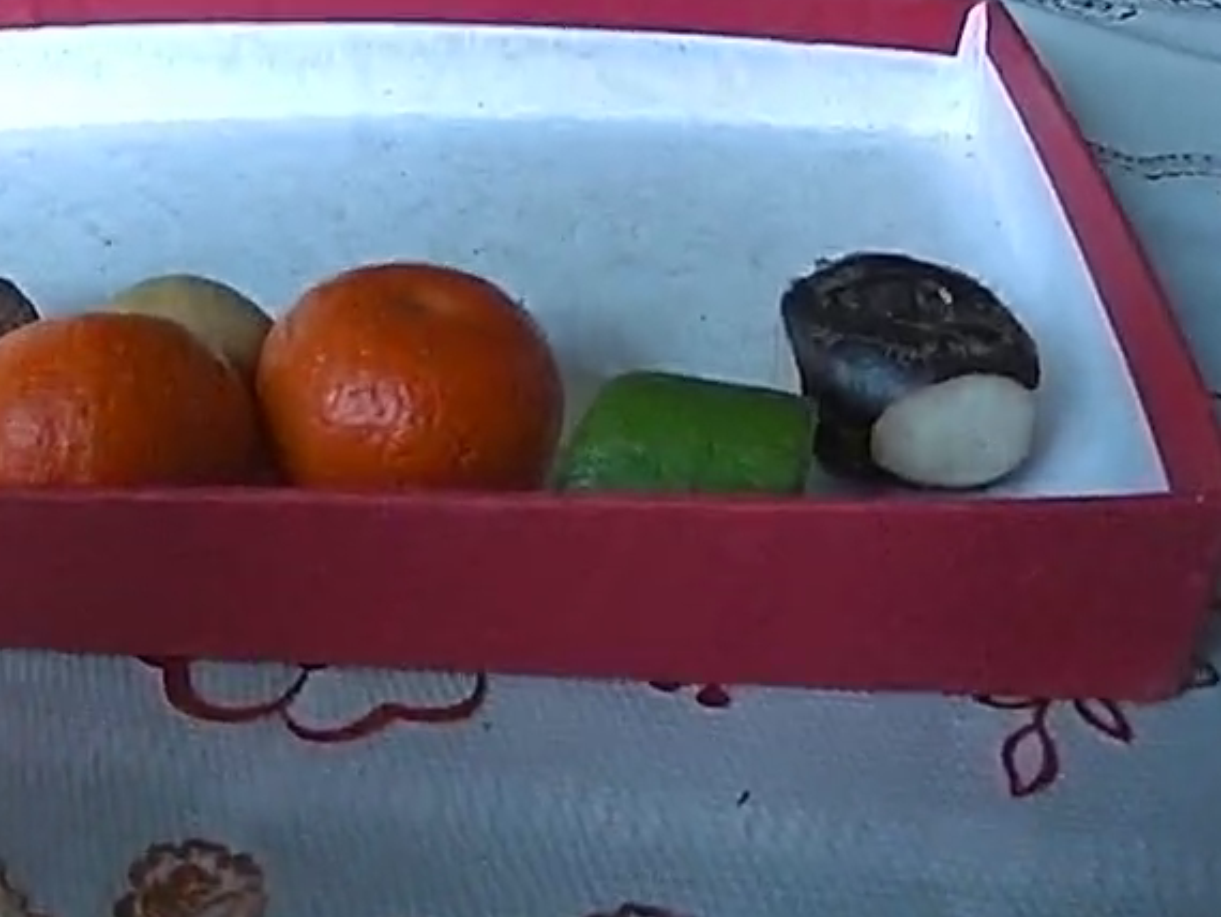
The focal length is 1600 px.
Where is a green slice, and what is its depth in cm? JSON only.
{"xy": [680, 436], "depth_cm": 19.2}
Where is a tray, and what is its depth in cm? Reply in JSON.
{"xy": [643, 155], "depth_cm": 32.1}
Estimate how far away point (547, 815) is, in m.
0.19
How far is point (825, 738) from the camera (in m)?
0.20
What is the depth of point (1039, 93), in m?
0.28
